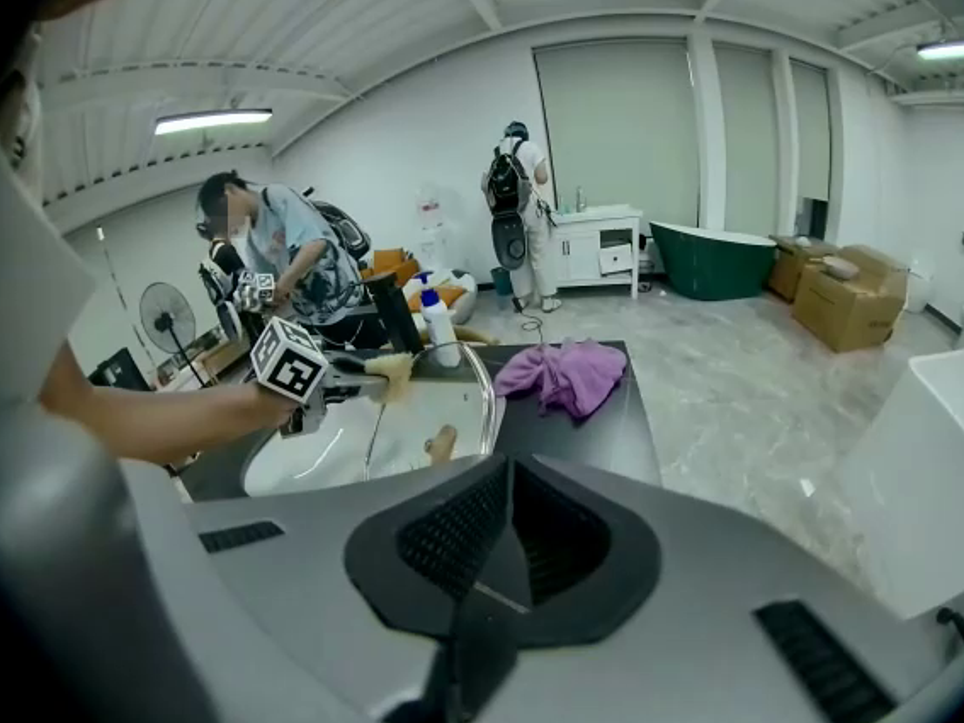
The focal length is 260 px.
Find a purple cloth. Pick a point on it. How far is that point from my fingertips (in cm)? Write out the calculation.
Where the fingertips would meet: pixel (503, 449), depth ≈ 10.7 cm
Purple cloth: pixel (558, 375), depth ≈ 33.0 cm
Forward = object depth - fingertip depth = 33.0 - 10.7 = 22.3 cm
Right of the fingertips ≈ 5.8 cm
Down from the fingertips ≈ 0.8 cm
Total distance = √(forward² + right² + down²) = √(22.3² + 5.8² + 0.8²) = 23.1 cm
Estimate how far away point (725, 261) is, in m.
1.800
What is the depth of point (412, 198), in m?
2.750
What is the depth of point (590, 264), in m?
2.250
